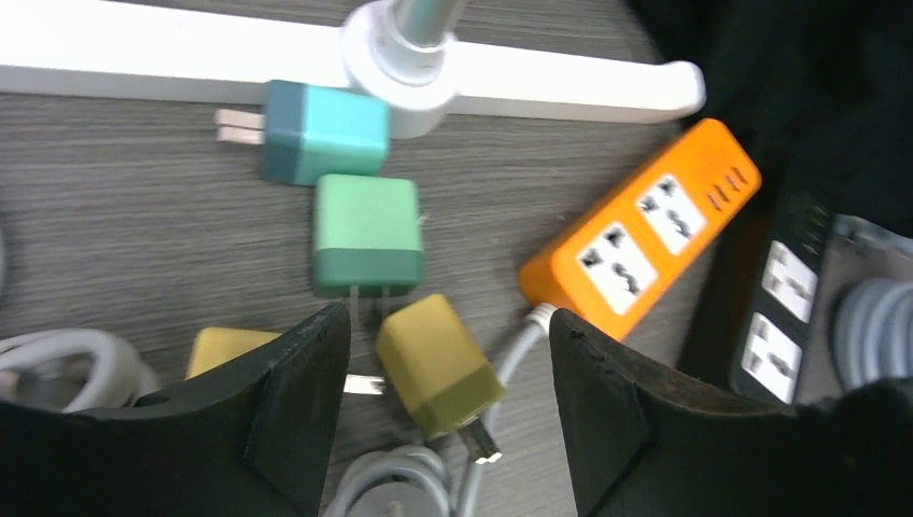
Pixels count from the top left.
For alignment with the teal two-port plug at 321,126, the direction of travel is left.
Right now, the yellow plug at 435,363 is 1.9 centimeters from the gripper tips.
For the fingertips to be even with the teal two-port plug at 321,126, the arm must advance 6.3 centimeters.
